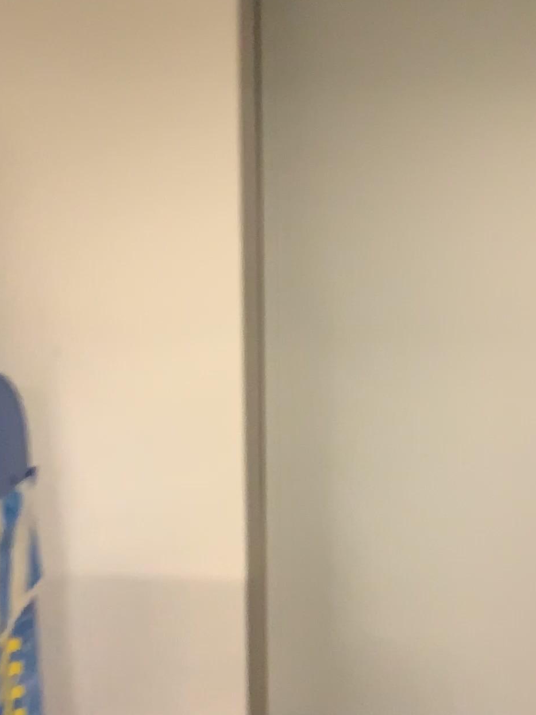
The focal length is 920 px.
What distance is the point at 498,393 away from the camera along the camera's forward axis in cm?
224

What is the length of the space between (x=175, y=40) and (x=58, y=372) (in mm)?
773

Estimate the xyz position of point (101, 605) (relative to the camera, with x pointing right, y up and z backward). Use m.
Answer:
(-0.40, -0.60, -2.24)

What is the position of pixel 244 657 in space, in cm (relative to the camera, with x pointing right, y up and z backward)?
(-6, -74, -226)

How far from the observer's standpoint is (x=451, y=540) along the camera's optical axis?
91.2 inches

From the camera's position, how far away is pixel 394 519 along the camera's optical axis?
2312 millimetres

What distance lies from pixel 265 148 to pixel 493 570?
3.91ft

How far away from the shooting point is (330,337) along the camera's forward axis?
7.31 feet

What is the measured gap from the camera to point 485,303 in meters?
2.20

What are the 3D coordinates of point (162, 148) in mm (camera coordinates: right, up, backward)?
(-228, 452, -2021)

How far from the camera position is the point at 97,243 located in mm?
2065

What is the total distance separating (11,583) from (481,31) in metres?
1.54

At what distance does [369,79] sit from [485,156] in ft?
1.05

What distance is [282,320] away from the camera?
2.23m

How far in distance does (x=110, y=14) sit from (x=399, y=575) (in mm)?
1484

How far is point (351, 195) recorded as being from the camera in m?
2.16

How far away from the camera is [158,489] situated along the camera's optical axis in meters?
2.18

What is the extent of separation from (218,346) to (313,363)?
26cm
